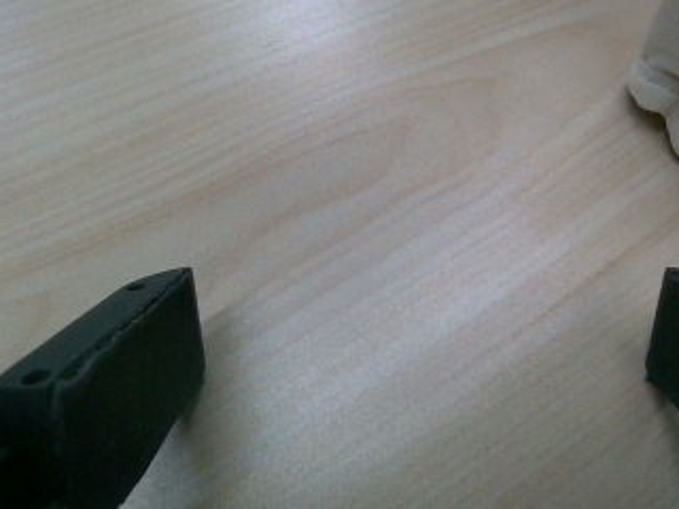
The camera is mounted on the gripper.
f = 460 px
**Question:** Which of the two, pixel 654,287 or pixel 5,217, is further from the camera?
**Answer:** pixel 5,217

**Question:** Looking at this photo, what's the depth of pixel 323,141 (centimeters)? Digits only.
**Answer:** 13.0

**Question:** Estimate depth: pixel 253,474. Report lengths in centimeters. Digits only.
**Answer:** 9.4

**Question:** Which object, pixel 98,124 or pixel 616,355, has more distance to the camera?
**Answer:** pixel 98,124

**Question:** What is the depth value of pixel 306,431 (centimeters)? Digits only.
**Answer:** 9.7

**Question:** I'm wondering how far pixel 654,287 is from pixel 323,141. Report lengths in centimeters. Digits only.
**Answer:** 9.3

**Question:** how far between pixel 616,355 and pixel 98,124
Report lengths in centimeters. Digits only.
**Answer:** 15.0

